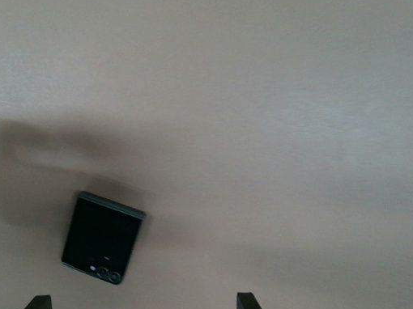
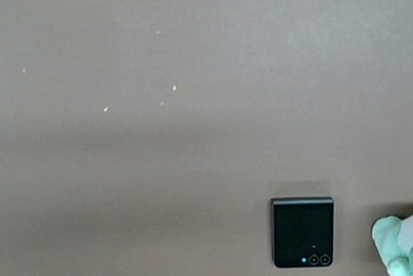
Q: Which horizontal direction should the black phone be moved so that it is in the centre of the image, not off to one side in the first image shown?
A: Right.
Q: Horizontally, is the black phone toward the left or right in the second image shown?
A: Right.
